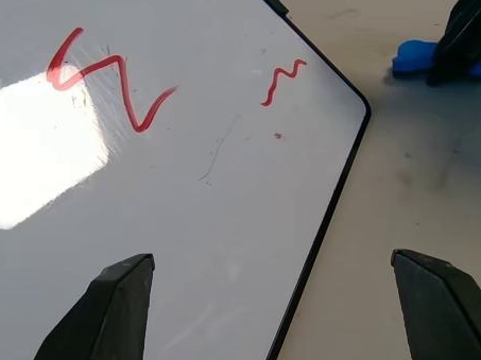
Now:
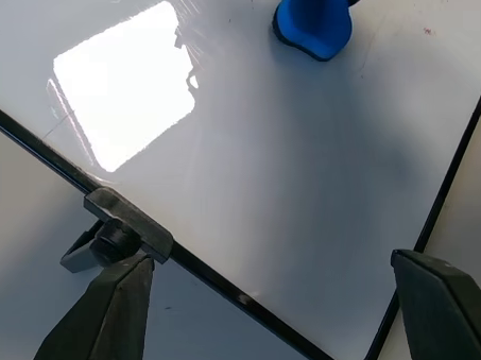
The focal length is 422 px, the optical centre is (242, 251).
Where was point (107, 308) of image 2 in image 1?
on the gripper
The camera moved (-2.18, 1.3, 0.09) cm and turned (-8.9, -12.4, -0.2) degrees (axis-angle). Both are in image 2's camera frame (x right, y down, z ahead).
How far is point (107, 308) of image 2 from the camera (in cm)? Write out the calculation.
In image 1: it moves with the camera, so can't triangulate
Estimated depth ≈ 8.7 cm
